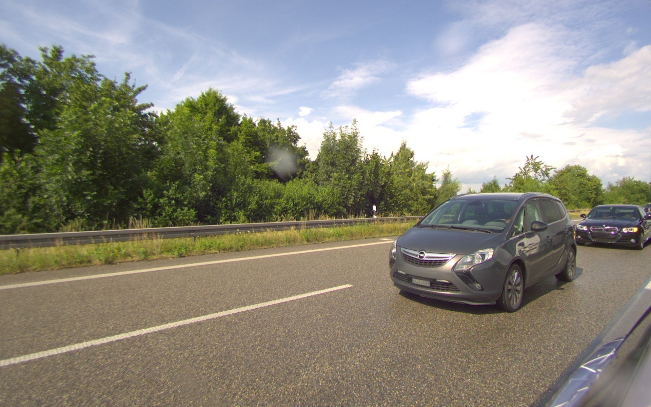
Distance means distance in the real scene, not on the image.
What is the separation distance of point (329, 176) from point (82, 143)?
487 inches

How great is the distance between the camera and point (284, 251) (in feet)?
32.5

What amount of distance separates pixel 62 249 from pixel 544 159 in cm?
6045

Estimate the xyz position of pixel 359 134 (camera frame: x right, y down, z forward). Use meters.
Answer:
(2.30, -3.73, 19.97)

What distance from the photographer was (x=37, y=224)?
1065 cm

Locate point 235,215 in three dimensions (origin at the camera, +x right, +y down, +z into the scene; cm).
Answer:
(-356, 63, 1398)

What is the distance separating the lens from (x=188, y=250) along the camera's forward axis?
966 centimetres

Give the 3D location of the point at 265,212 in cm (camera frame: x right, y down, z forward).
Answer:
(-248, 56, 1517)

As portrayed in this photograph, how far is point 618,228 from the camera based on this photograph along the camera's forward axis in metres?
10.8

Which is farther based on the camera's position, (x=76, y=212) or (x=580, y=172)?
(x=580, y=172)

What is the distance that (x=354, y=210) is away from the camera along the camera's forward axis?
1829 centimetres

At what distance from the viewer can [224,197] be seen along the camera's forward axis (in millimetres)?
13699

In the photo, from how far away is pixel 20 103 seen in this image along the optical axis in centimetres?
1440

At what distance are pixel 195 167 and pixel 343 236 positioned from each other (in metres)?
6.47

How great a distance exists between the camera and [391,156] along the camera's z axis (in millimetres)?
34770

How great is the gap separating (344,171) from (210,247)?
10114mm

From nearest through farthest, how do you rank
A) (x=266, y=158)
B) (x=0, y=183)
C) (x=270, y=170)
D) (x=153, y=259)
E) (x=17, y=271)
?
(x=17, y=271)
(x=153, y=259)
(x=0, y=183)
(x=270, y=170)
(x=266, y=158)

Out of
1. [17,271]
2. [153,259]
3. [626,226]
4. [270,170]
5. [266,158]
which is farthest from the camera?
[266,158]

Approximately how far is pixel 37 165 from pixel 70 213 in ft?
5.74

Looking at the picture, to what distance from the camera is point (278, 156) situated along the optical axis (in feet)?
76.5

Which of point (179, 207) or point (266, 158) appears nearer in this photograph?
point (179, 207)

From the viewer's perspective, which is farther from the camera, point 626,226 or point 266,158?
point 266,158

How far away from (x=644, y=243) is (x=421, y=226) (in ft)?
32.3
